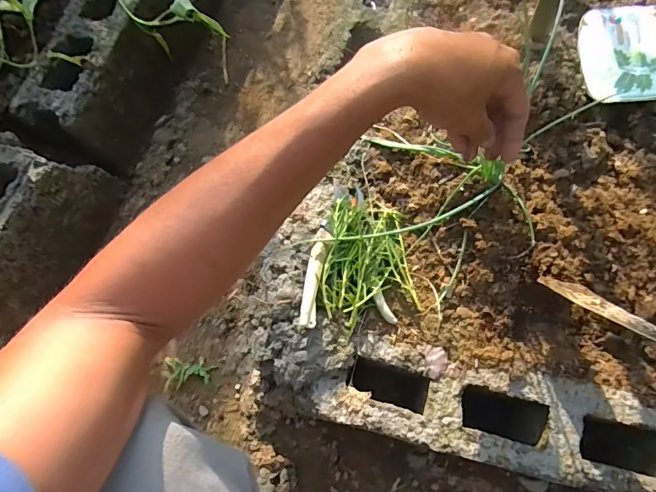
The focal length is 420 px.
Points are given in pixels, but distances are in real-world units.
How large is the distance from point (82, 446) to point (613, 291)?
0.47 metres

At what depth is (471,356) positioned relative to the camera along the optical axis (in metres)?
0.41

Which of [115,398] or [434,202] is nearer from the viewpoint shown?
[115,398]

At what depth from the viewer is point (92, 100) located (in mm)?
618

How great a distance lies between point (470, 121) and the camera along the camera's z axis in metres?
0.28

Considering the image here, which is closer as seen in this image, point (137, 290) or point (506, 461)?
point (137, 290)

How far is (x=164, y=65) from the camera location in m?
0.73

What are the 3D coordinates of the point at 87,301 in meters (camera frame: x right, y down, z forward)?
(-0.135, 0.032, 0.251)

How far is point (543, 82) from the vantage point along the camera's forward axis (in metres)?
0.45

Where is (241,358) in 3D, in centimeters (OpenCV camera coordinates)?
(-11.7, 15.7, 59.2)

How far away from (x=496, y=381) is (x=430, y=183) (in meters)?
0.22

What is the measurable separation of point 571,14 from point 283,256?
482mm

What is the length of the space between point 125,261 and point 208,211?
0.188ft

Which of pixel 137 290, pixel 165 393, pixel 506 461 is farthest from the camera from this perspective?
pixel 165 393

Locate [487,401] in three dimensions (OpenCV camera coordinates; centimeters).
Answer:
(20.6, 20.1, 52.1)

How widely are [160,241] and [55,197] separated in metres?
0.44

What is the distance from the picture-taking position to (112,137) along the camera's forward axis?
667 millimetres

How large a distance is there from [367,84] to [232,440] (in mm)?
498

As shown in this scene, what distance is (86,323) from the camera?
0.24m

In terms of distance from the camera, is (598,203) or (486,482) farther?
(486,482)

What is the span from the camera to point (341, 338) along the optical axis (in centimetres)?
42.2

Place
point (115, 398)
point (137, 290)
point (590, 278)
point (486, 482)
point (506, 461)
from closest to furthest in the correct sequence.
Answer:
point (115, 398), point (137, 290), point (506, 461), point (590, 278), point (486, 482)

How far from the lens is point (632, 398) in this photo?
1.254ft
